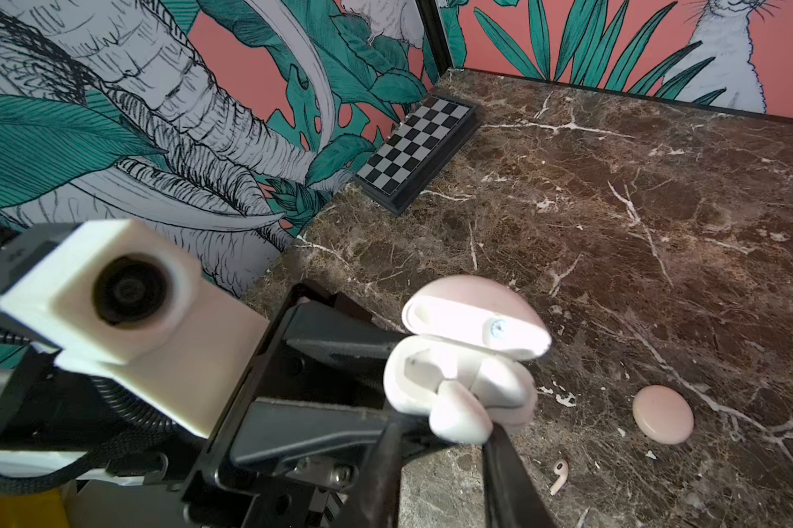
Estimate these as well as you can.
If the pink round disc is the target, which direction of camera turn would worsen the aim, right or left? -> Left
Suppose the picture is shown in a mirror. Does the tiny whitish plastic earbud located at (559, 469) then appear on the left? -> Yes
